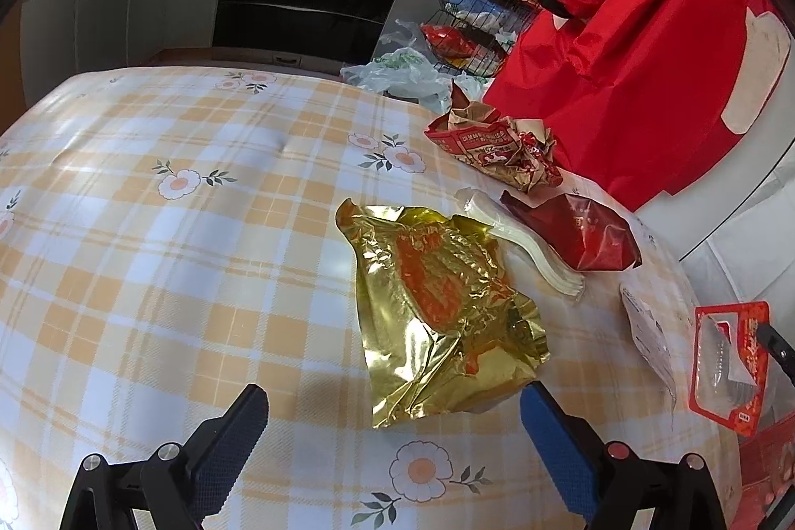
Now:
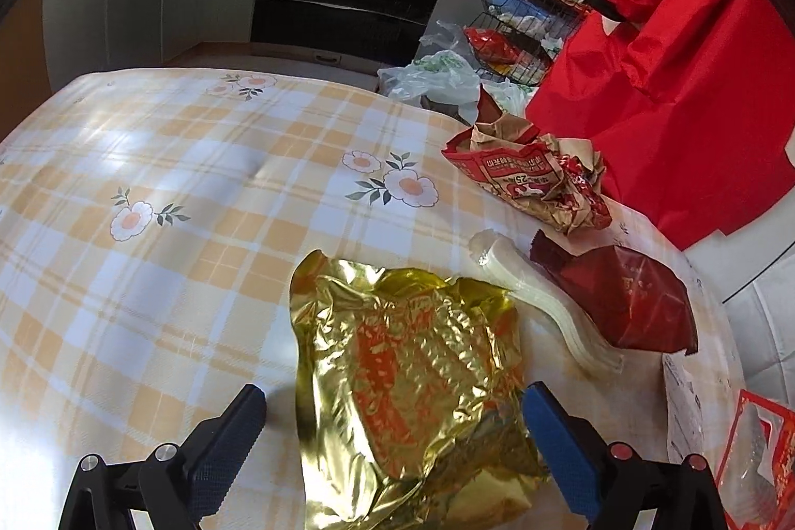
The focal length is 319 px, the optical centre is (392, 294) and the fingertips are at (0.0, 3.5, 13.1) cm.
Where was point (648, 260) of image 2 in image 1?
[593, 203]
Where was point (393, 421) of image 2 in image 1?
[431, 300]
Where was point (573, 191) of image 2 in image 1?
[530, 157]
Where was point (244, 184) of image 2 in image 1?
[276, 156]
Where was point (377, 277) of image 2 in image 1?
[398, 214]
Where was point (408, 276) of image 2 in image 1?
[419, 214]
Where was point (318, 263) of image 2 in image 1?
[350, 208]
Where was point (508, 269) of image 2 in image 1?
[486, 213]
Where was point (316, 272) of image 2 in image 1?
[350, 214]
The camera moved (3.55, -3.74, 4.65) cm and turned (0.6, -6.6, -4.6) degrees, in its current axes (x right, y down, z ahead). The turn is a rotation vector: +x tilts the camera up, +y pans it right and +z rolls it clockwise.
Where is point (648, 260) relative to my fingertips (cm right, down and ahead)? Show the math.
Match in image 1: (593, 203)
Lens distortion: too large to triangulate
Depth ≈ 15.1 cm
Right of the camera ≈ 16.0 cm
Down from the camera ≈ -2.1 cm
From the fingertips = (right, down, depth) - fingertips = (16.0, -2.1, 15.1) - (0.0, 3.5, 13.1) = (16.0, -5.6, 2.0) cm
Between the fingers? no
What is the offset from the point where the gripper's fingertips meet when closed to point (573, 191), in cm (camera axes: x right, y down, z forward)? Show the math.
Match in image 1: (530, 157)
Lens distortion: too large to triangulate
Depth ≈ 19.0 cm
Right of the camera ≈ 12.8 cm
Down from the camera ≈ -7.3 cm
From the fingertips = (right, down, depth) - fingertips = (12.8, -7.3, 19.0) - (0.0, 3.5, 13.1) = (12.8, -10.8, 5.9) cm
Between the fingers? no
